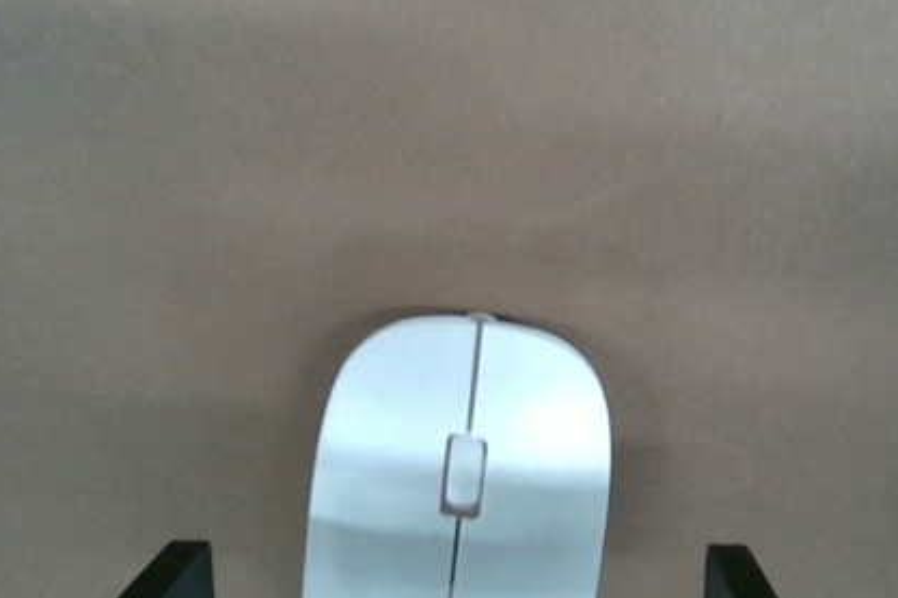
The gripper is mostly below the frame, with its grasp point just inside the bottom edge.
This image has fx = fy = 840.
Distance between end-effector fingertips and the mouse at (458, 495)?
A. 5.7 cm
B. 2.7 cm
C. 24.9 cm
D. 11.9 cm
B
